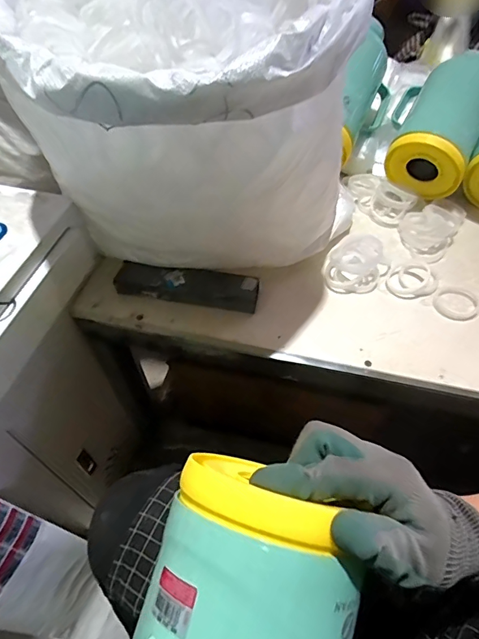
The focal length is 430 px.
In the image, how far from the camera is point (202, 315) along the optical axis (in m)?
0.620

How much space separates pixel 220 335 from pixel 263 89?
1.077 ft

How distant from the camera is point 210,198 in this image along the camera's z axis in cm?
46.8

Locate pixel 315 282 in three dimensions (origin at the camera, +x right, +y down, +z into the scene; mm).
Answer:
(119, -58, 653)

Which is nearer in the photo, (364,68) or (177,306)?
(177,306)

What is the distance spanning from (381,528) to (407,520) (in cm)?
3.3

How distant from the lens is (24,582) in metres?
0.515

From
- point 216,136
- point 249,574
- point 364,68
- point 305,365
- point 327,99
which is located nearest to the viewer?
point 249,574

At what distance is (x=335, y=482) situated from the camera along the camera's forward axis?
0.258m

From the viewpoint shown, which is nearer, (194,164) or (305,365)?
(194,164)

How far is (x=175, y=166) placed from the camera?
16.90 inches

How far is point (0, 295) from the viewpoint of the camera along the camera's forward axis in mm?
491

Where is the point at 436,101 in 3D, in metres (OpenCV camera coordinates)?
(0.350, -0.385, 0.725)

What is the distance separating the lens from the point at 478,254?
0.723 metres

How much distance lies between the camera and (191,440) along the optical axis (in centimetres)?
101.1

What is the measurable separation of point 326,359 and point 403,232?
315 millimetres

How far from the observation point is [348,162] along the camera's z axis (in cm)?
80.6

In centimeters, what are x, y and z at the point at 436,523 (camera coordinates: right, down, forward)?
(12.3, 12.6, 25.8)

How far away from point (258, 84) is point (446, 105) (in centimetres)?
54.5

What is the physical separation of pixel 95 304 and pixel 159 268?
0.101 metres

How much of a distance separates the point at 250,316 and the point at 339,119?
0.280 m

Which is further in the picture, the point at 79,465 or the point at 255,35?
the point at 79,465

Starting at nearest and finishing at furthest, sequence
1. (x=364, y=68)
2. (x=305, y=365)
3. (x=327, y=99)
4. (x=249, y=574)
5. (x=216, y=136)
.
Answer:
(x=249, y=574), (x=216, y=136), (x=327, y=99), (x=305, y=365), (x=364, y=68)
